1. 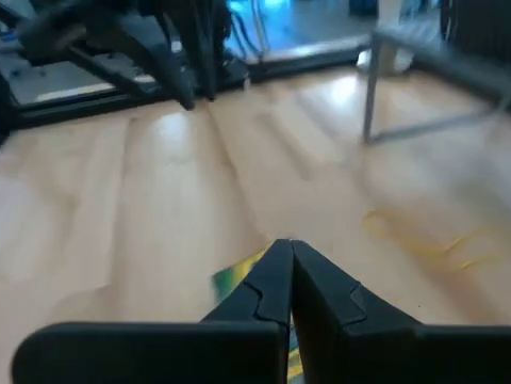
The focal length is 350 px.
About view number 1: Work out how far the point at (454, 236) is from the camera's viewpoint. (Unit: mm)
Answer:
The point at (454, 236) sits about 297mm away.
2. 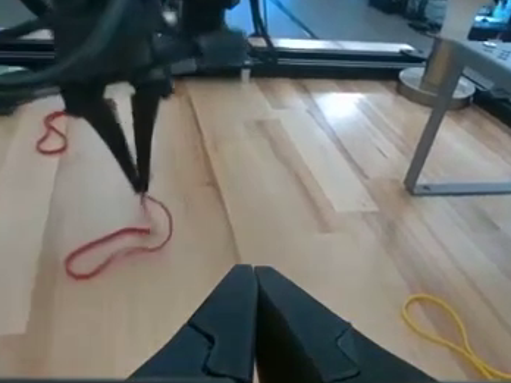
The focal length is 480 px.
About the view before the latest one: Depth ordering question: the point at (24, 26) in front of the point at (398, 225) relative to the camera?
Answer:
yes
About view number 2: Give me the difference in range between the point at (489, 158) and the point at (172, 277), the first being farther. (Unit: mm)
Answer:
Around 216mm, I think.
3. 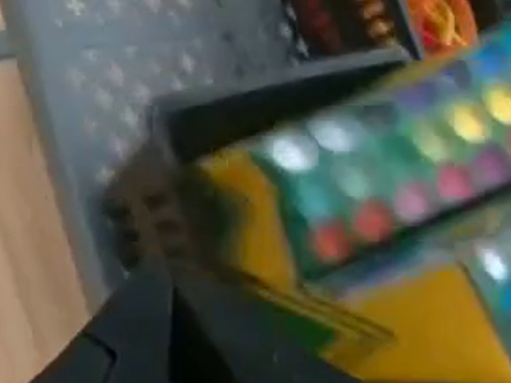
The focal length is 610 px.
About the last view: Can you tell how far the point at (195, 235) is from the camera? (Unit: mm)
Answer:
145mm or so.
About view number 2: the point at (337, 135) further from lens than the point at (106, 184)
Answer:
yes
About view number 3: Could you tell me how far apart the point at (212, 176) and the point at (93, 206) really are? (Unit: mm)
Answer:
It comes to 55mm.
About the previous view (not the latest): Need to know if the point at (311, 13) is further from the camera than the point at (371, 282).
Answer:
yes
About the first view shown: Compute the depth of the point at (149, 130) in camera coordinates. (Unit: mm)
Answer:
The depth is 540mm.
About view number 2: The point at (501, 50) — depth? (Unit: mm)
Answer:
Roughly 369mm from the viewpoint.
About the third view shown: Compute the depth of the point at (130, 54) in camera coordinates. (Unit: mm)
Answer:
I'd estimate 201mm.
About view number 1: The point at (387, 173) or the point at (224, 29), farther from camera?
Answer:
Probably the point at (224, 29).
